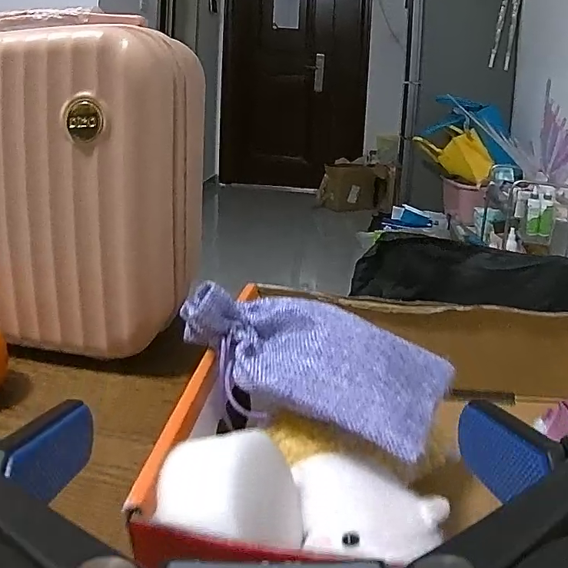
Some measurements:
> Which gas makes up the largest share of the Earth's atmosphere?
Nitrogen
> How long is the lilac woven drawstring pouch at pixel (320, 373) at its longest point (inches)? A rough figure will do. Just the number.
5
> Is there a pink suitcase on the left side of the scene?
Yes, a pale pink suitcase with vertical ridges stands on the left side.
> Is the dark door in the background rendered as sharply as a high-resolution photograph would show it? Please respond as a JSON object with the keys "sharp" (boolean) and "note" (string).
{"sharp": false, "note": "The background appears somewhat soft and grainy."}
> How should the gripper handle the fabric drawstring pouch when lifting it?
It should grasp the gathered neck or the body of the pouch gently and lift it slowly so that the cord does not snag.
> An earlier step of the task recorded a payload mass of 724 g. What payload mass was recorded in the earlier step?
724 g
